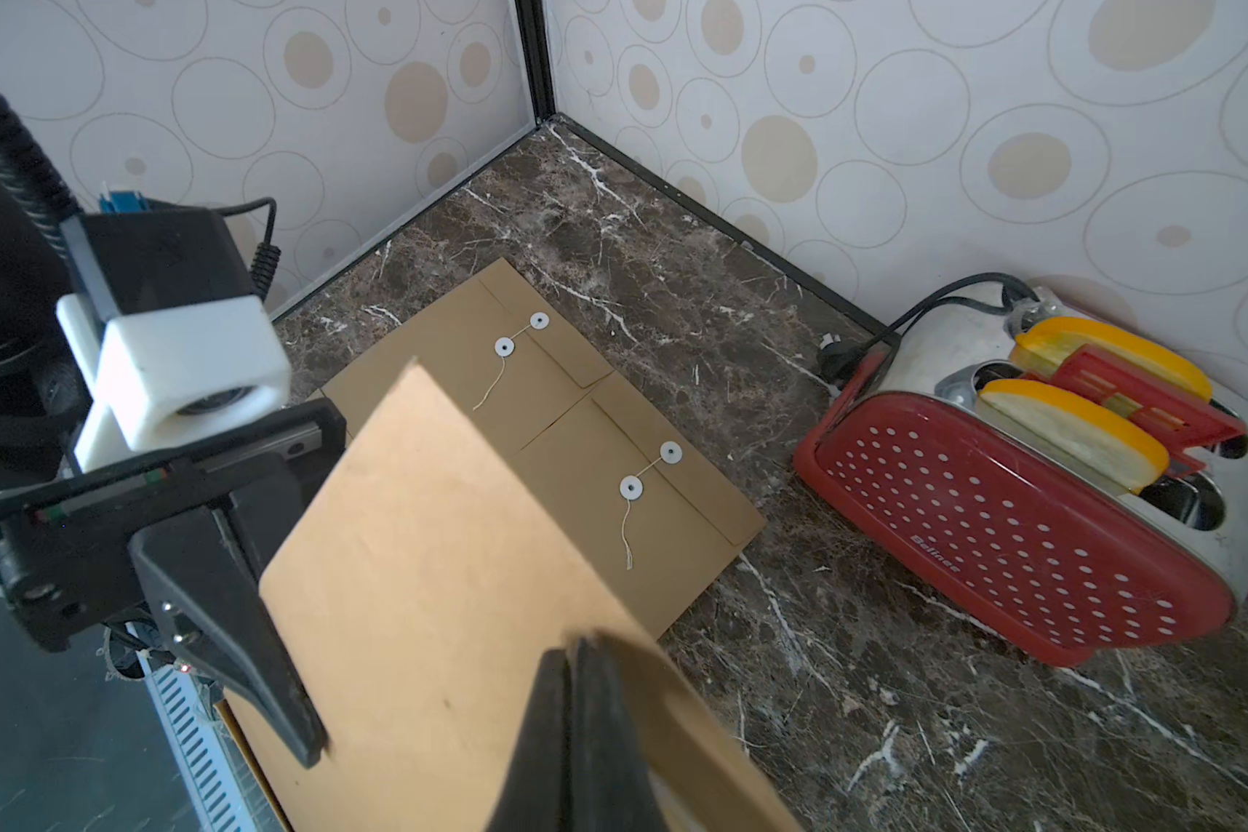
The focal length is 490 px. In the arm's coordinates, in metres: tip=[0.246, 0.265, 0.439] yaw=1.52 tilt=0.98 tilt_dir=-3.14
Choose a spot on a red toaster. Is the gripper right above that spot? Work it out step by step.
Red toaster: pixel (1014, 518)
Where the gripper would land: (608, 684)
Gap right in the picture: about 0.299 m
Gap up in the picture: about 0.100 m
Picture right, in the arm's axes = (cos(yaw), sin(yaw)) = (cos(1.52), sin(1.52)) = (0.051, 0.999)
Picture up, in the arm's axes = (-sin(yaw), cos(yaw)) = (-0.999, 0.051)
Move = gap right * picture right + gap up * picture up = 0.299 * (0.051, 0.999) + 0.100 * (-0.999, 0.051) = (-0.085, 0.304) m
Target = tip + move = (0.246, 0.265) + (-0.085, 0.304) = (0.161, 0.569) m
Length of the move = sqrt((-0.085)^2 + 0.304^2) = 0.316 m
Lined up (within 0.02 m)? 0.316 >= 0.02, so no
